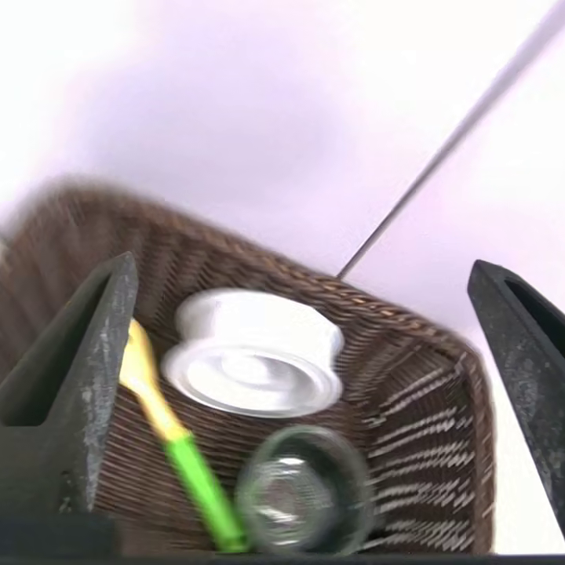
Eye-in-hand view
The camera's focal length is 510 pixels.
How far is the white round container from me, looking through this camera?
12.3 in.
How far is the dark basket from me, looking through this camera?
14.3 in.
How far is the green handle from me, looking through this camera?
12.7 in.
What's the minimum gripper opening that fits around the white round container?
3.6 in.
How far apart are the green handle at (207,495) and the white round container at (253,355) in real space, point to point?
3.8 in.
